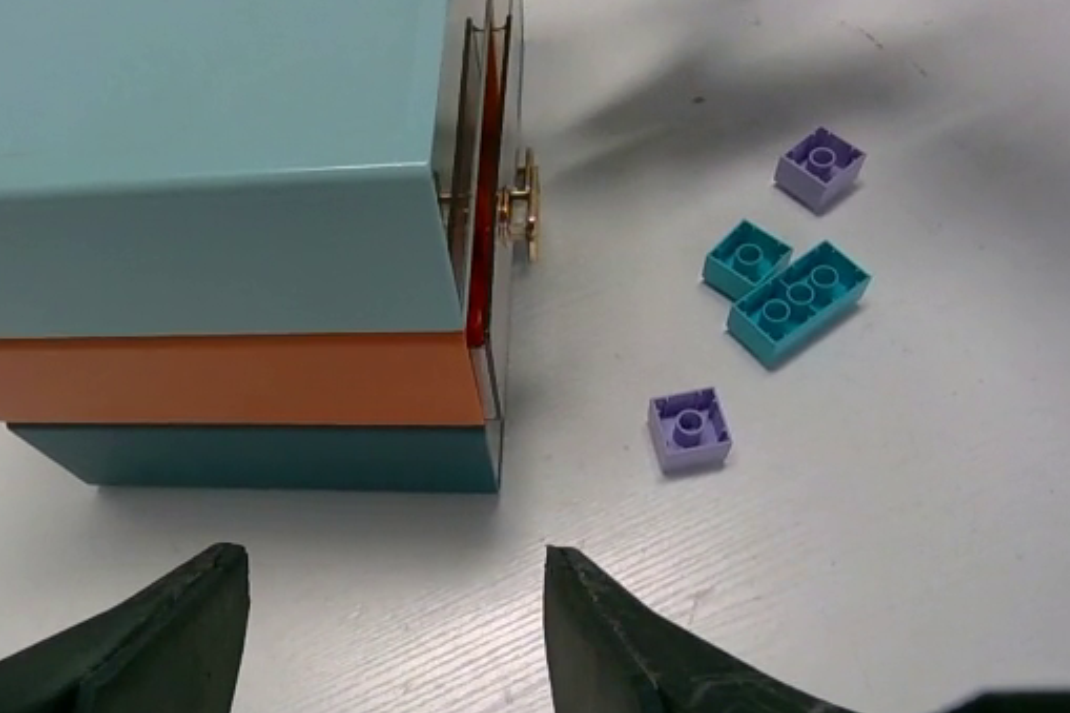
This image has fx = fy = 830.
[request] After turning this image a quarter turn clockwise, is the teal lego at column 799, row 303 below or above the gold knob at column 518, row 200?
[reply] below
[request] Would pushing the teal lego at column 799, row 303 toward the gold knob send it rightward in this image?
[reply] no
